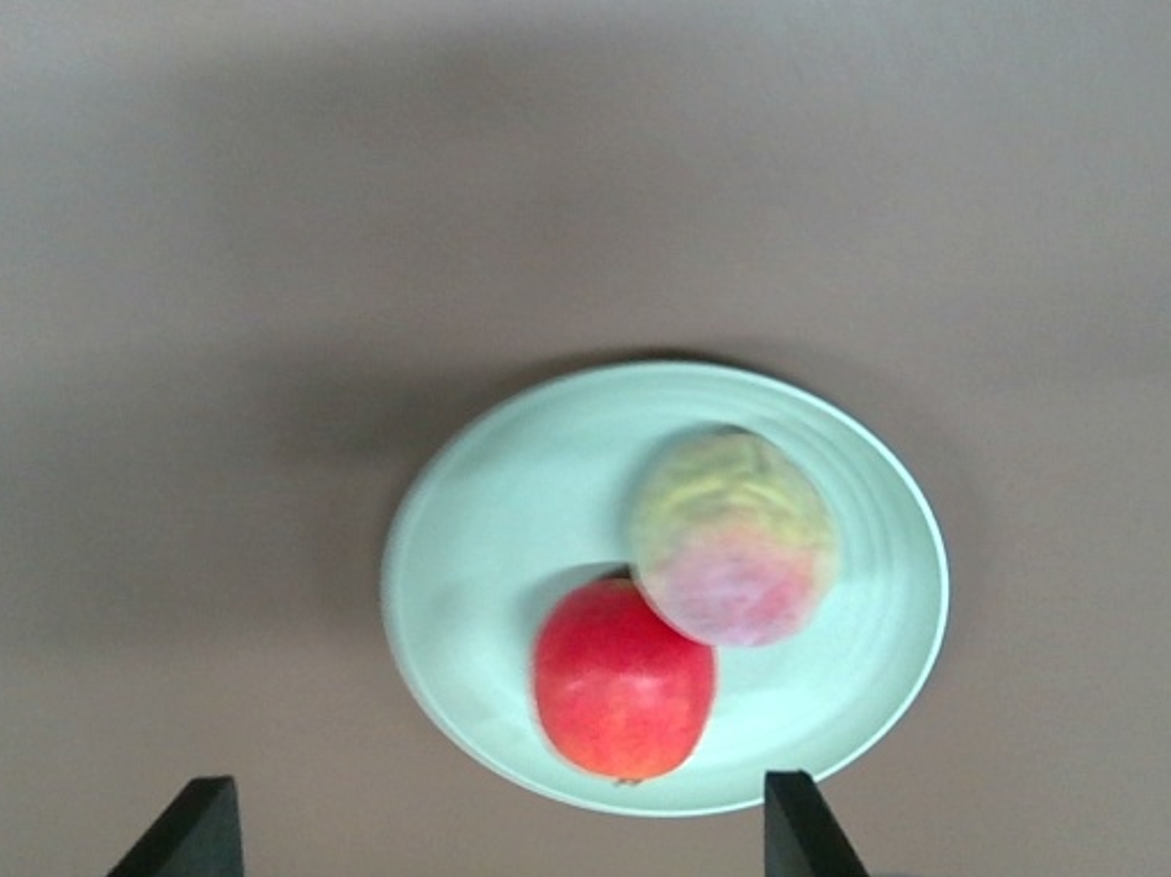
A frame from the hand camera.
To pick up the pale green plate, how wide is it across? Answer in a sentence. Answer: The true width of the pale green plate is 231 mm.
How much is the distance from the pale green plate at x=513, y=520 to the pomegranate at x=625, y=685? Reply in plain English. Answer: Straight-line distance, the pale green plate at x=513, y=520 to the pomegranate at x=625, y=685: 84 mm.
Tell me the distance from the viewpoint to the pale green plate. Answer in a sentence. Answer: In this image, the depth of the pale green plate is roughly 371 mm.
